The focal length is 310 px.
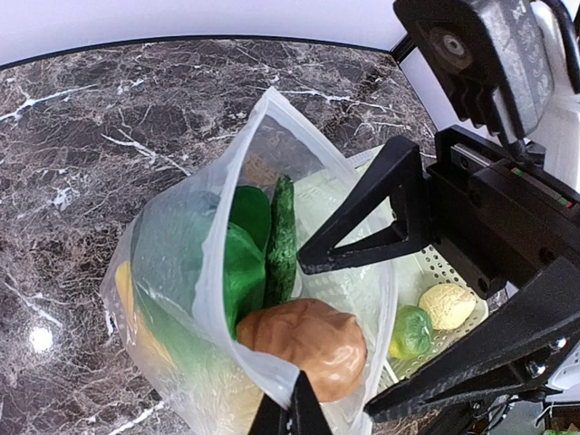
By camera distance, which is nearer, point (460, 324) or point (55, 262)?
point (55, 262)

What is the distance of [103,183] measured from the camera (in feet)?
1.04

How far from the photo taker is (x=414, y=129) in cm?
58.1

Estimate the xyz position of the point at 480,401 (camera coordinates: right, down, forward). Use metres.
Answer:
(0.353, 0.324, 0.408)

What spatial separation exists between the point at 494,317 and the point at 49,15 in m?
0.56

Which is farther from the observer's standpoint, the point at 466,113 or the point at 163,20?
the point at 163,20

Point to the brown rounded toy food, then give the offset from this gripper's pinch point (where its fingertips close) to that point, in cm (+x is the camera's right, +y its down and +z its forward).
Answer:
(308, 340), offset (1.0, 0.5, 5.0)

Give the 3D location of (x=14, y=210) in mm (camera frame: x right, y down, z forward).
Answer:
(-305, -9, 263)

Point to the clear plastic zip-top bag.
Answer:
(176, 248)

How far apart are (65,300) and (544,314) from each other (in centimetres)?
36.2

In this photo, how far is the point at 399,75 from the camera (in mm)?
640

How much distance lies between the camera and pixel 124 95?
0.36 meters

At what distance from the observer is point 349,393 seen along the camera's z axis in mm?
144

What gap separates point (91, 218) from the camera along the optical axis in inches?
11.82

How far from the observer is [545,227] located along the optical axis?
7.7cm

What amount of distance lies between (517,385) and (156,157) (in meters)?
0.39

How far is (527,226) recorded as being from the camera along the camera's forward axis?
8.6cm

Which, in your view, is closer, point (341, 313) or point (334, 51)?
point (341, 313)

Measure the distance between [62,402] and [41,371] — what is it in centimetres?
3.9
